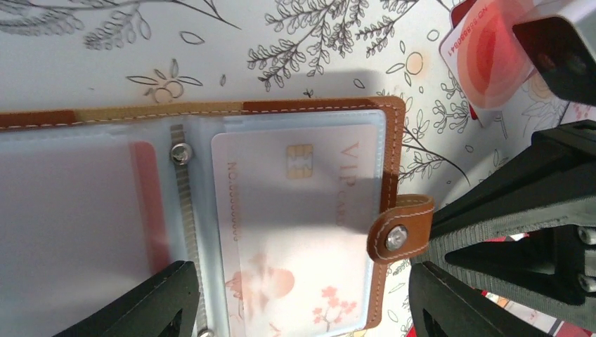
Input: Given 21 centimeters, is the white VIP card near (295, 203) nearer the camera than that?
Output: Yep.
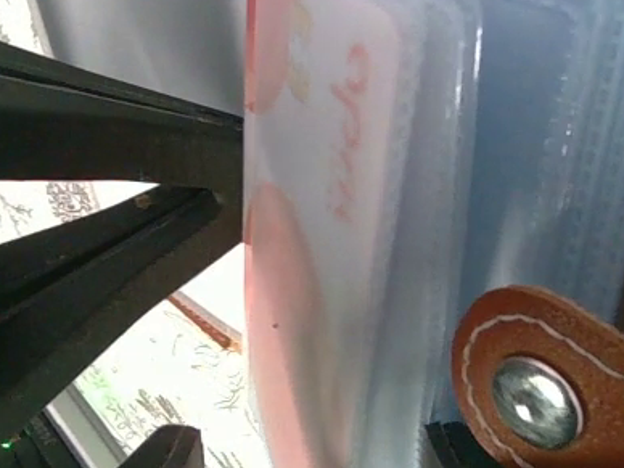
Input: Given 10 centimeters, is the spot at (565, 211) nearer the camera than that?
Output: Yep.
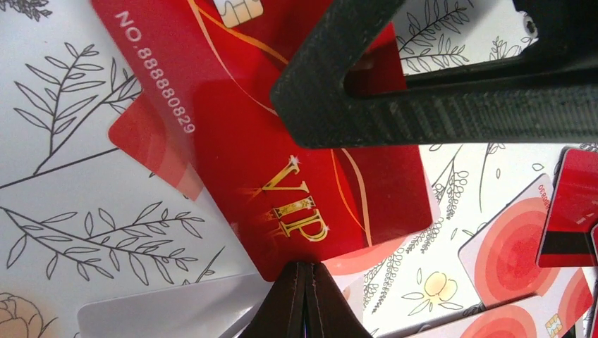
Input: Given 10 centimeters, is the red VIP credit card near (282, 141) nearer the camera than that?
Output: Yep.
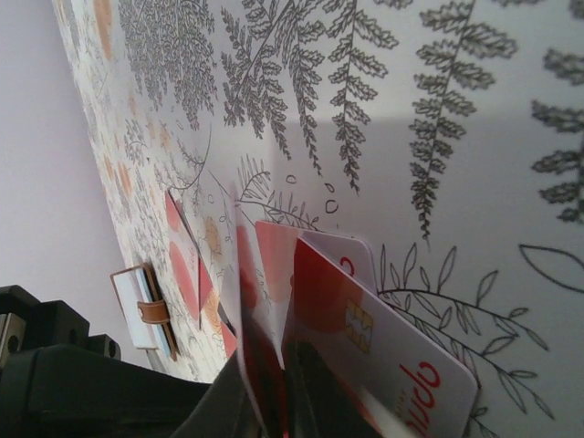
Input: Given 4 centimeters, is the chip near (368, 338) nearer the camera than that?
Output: Nope.
